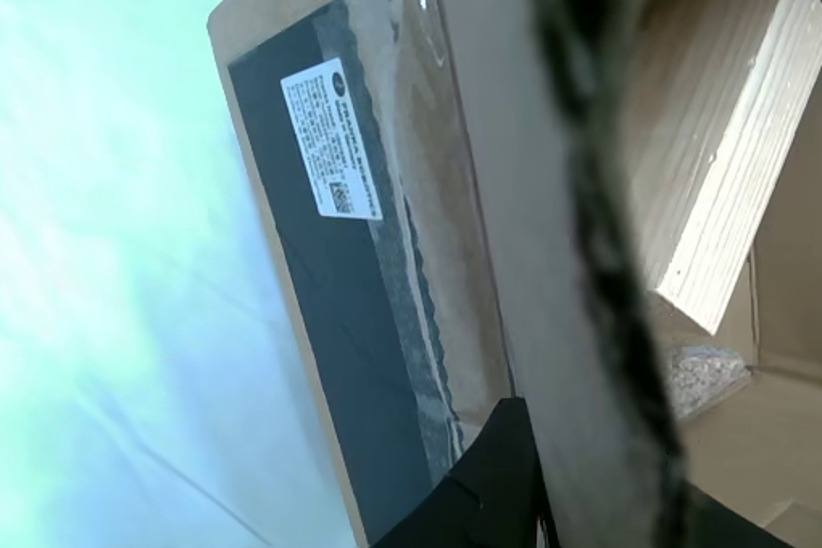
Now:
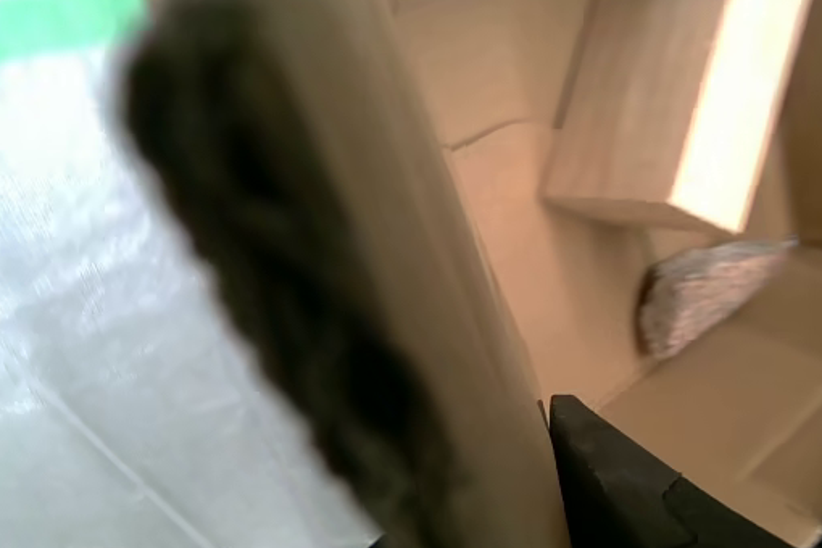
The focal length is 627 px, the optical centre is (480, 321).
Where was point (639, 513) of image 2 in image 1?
on the gripper
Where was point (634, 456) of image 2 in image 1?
on the gripper
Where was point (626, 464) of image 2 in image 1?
on the gripper
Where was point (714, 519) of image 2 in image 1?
on the gripper
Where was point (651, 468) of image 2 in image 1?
on the gripper
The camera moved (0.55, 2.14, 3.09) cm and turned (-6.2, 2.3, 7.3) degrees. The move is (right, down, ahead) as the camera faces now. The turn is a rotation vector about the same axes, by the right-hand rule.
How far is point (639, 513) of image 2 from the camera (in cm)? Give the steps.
Match in image 1: it moves with the camera, so can't triangulate
Depth by eye: about 6.3 cm
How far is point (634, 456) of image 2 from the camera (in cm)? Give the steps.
Match in image 1: it moves with the camera, so can't triangulate
Depth by eye: about 7.8 cm
